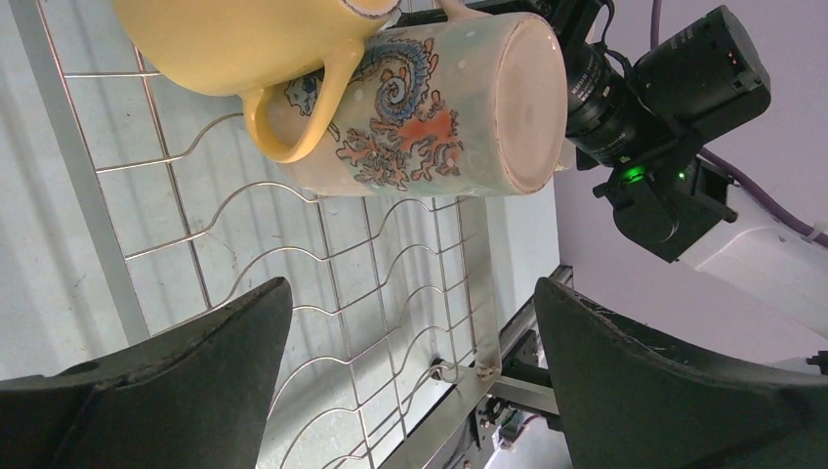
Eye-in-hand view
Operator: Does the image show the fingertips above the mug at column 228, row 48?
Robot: no
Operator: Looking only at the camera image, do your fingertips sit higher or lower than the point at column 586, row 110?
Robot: lower
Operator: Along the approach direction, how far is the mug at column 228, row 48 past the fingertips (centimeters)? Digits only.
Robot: 8.2
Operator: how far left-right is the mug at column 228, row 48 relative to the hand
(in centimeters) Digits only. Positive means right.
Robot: -7.2
